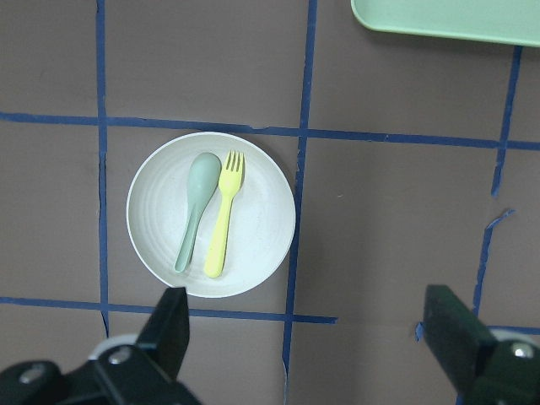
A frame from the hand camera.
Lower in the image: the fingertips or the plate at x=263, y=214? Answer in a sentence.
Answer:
The fingertips are lower in the image.
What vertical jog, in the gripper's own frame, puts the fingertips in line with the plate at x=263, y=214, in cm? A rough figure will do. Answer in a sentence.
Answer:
The gripper's vertical error to the plate at x=263, y=214, expressed in its own frame, is 5 cm down.
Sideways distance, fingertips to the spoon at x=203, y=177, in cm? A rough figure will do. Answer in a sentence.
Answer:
Measured left/right from the fingertips, the spoon at x=203, y=177 sits 10 cm to the left.
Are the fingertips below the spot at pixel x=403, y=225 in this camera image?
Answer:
Yes.
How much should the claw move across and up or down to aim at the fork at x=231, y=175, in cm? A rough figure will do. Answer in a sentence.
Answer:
Pointing the fingers straight at the fork at x=231, y=175 calls for a shift of 7 cm to the left and 1 cm up.
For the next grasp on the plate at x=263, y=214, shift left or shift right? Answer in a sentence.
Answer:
Horizontally, the plate at x=263, y=214 is offset from the gripper to the left.
